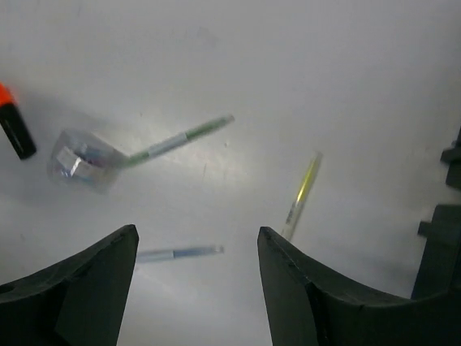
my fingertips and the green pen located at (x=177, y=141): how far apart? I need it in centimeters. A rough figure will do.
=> 22 cm
